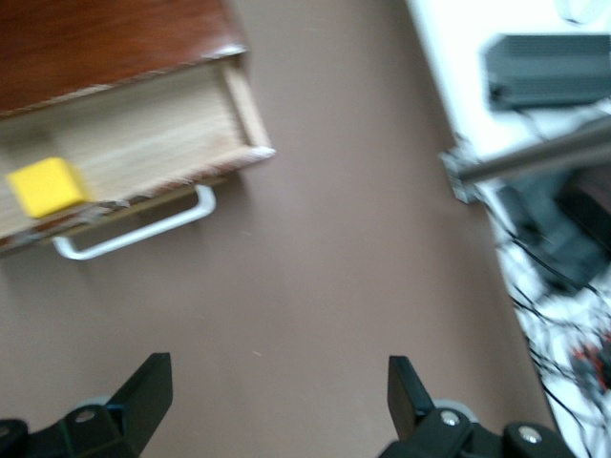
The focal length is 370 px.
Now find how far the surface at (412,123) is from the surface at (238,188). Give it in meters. Approximately 0.326 m.
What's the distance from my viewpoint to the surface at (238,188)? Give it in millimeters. The depth is 584 mm.
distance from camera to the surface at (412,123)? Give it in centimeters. Roughly 65.0 cm from the viewpoint.
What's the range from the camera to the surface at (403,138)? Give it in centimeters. 64.5 cm, roughly.
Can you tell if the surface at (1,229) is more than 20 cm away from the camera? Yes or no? Yes
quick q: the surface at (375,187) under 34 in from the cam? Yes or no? Yes
